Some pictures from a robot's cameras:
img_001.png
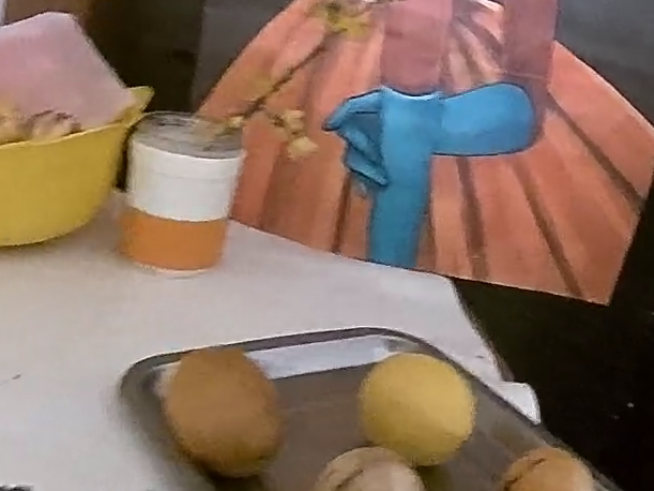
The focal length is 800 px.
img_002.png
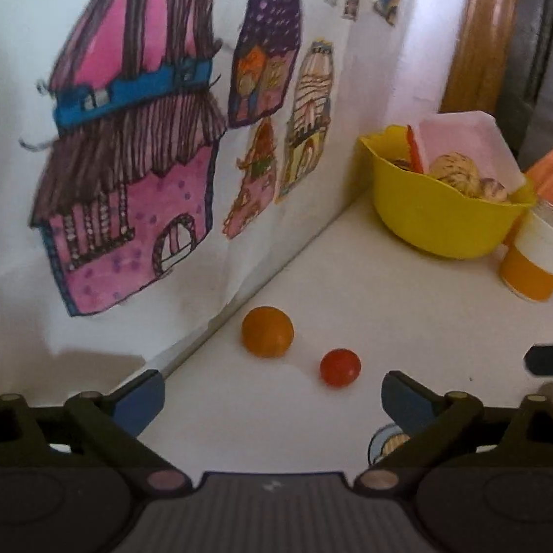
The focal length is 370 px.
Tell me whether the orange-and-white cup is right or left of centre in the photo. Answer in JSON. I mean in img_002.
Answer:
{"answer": "right"}
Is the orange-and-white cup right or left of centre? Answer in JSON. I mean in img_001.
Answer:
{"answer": "left"}
